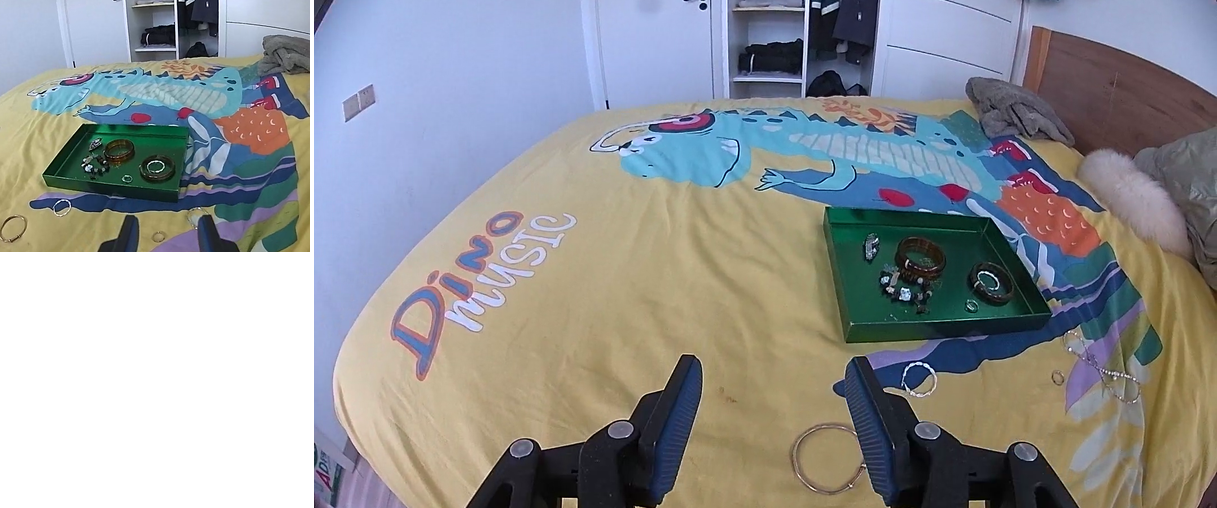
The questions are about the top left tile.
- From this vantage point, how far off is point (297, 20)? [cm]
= 129.5
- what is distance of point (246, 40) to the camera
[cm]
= 150.7
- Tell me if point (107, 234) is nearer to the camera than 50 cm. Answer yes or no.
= yes
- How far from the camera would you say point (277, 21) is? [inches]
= 53.4
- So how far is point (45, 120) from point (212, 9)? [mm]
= 1347
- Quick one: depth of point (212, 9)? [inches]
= 59.2
